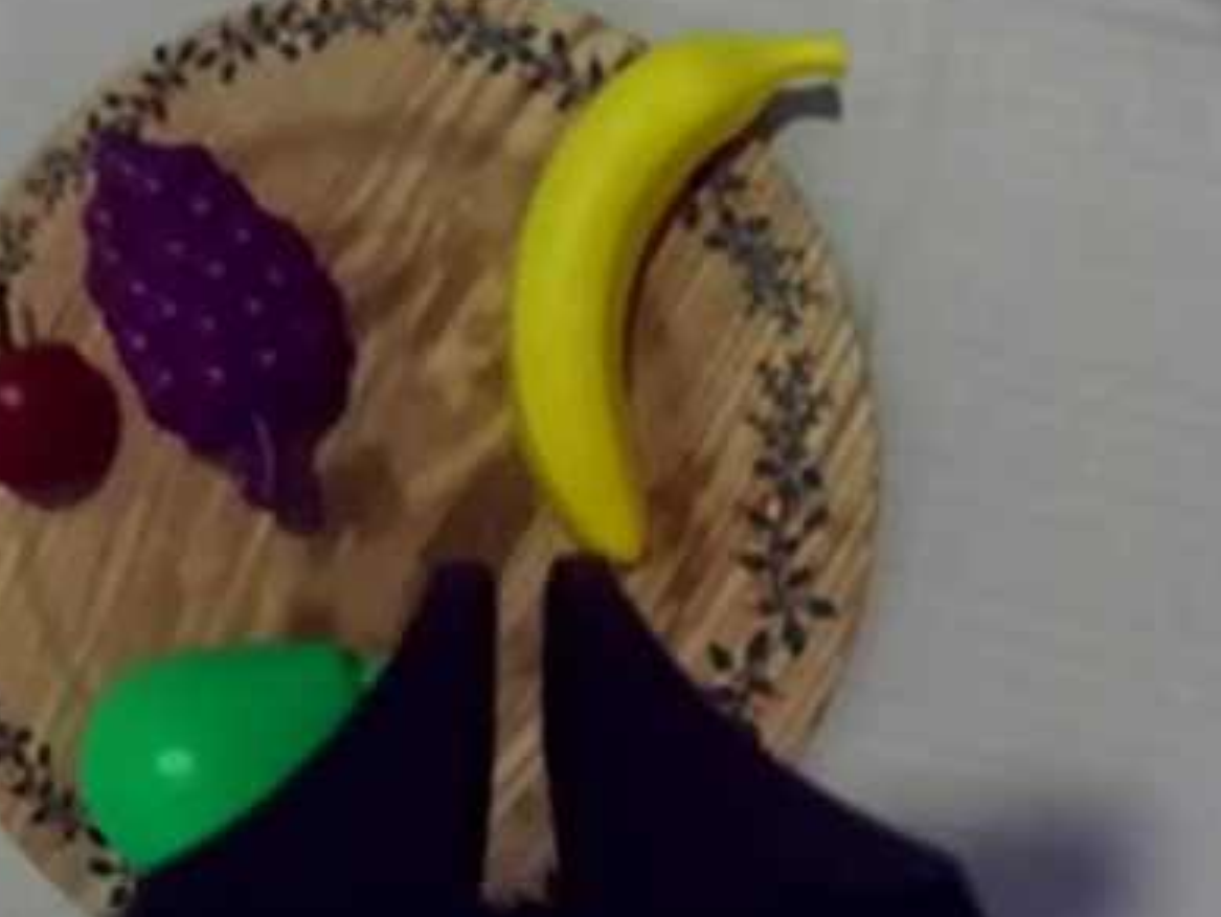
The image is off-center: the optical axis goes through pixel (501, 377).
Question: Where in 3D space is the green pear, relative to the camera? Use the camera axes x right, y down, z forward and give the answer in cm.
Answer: (-7.5, 9.7, 30.9)

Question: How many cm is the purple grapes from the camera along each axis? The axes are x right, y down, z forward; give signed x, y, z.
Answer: (-8.0, -1.8, 34.0)

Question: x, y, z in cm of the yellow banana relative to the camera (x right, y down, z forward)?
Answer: (2.6, -2.6, 33.3)

